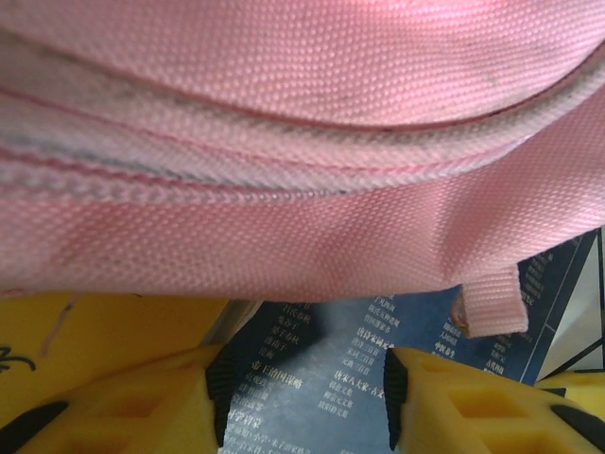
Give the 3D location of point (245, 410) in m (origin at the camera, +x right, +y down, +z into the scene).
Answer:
(-0.015, 0.050, 0.102)

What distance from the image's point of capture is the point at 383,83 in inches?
2.50

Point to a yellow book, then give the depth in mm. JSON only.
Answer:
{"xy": [104, 331], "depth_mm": 78}

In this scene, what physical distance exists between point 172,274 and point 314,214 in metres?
0.028

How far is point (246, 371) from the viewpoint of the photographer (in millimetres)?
101

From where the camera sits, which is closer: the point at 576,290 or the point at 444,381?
the point at 444,381

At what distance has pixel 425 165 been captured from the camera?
0.070 m

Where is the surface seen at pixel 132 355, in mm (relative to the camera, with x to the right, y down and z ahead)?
(-37, 28, 81)

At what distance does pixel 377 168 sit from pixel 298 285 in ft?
0.095

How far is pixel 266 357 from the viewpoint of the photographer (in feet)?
0.336

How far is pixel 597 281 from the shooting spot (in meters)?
0.181

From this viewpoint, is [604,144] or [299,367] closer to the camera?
[604,144]

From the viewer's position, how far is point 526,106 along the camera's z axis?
7.2 cm

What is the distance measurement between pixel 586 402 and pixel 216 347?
0.169m

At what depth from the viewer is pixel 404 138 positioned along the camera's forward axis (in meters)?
0.066

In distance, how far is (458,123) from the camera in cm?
6.9

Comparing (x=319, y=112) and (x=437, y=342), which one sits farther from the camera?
(x=437, y=342)

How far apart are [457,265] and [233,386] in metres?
0.065
